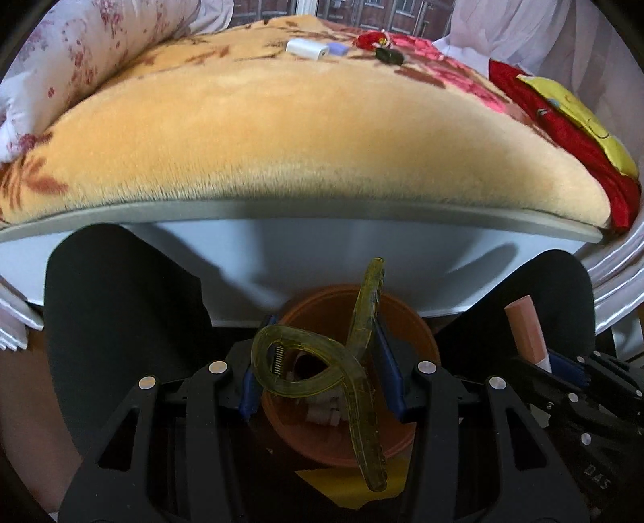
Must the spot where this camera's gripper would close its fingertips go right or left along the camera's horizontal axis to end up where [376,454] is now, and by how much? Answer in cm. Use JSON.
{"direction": "right", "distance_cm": 2.0}

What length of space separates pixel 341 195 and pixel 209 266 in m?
0.191

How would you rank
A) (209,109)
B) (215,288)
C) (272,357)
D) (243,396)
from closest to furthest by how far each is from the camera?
(243,396) < (272,357) < (209,109) < (215,288)

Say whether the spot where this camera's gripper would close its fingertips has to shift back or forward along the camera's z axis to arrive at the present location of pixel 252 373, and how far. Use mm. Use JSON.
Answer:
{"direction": "back", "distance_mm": 53}

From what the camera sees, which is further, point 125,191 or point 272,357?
point 125,191

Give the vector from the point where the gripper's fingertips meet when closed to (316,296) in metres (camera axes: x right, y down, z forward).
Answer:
(-0.009, 0.012, 0.198)

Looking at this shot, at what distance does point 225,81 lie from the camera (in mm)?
129

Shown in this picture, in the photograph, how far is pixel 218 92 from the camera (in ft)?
0.397

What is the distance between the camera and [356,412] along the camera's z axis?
0.256ft

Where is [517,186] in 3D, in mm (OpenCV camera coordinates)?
(164, -64, 155)

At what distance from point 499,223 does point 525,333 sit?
153mm

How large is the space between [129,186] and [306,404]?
474mm

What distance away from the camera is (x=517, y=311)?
0.330ft

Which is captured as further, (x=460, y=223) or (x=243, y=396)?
(x=460, y=223)

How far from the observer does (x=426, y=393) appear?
66 millimetres

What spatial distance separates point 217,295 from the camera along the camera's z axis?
1.119ft

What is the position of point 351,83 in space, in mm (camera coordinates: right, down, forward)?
(19, -123, 138)

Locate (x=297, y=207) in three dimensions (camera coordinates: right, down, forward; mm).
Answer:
(-18, -37, 167)

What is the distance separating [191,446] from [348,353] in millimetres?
63

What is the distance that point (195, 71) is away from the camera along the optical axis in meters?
0.146

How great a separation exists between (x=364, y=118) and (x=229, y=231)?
153 mm

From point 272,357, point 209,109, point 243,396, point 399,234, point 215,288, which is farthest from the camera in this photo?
point 215,288

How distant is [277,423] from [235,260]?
0.190 m

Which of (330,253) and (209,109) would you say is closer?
(209,109)

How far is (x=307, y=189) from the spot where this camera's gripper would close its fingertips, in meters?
0.080

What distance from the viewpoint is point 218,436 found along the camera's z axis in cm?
4.7

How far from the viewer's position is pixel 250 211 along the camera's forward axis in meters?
0.170
